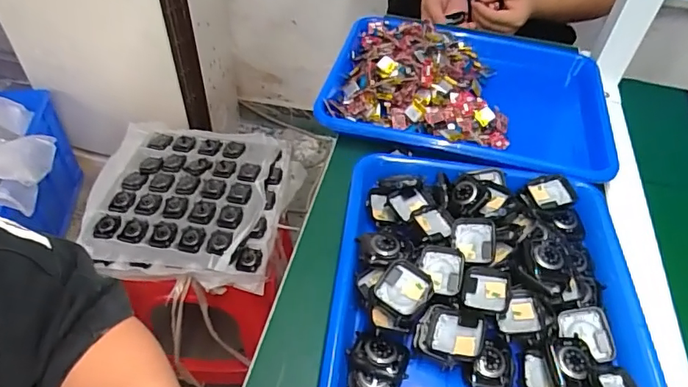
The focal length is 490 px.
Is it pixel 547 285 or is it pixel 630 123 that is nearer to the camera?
pixel 547 285

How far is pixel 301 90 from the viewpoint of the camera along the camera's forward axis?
5.026 ft

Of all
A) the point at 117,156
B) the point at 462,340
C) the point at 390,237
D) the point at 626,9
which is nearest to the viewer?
the point at 462,340

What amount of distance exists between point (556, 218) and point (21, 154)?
3.682ft

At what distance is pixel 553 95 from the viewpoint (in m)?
0.66

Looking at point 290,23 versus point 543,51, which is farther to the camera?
point 290,23

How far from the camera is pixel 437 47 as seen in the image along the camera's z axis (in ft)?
1.98

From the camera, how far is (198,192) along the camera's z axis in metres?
0.85

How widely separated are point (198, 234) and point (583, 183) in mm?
580

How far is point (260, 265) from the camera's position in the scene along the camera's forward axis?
0.79 meters

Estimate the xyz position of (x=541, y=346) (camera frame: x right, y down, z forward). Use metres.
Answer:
(0.154, 0.120, 0.382)

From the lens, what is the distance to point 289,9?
1.36 meters

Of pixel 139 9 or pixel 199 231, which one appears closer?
pixel 199 231

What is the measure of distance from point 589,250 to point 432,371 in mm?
195

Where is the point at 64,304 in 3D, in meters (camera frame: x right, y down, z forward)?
(-0.184, 0.073, 0.322)

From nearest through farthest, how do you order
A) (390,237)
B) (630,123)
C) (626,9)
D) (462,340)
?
(462,340)
(390,237)
(626,9)
(630,123)

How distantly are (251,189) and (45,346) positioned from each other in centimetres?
57.3

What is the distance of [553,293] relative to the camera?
394 millimetres

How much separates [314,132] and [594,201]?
3.889 feet

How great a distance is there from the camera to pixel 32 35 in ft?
3.92

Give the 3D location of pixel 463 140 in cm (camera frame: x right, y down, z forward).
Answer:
(12.8, -5.7, 52.3)

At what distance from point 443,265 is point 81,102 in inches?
48.85

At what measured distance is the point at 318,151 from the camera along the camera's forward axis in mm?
1580
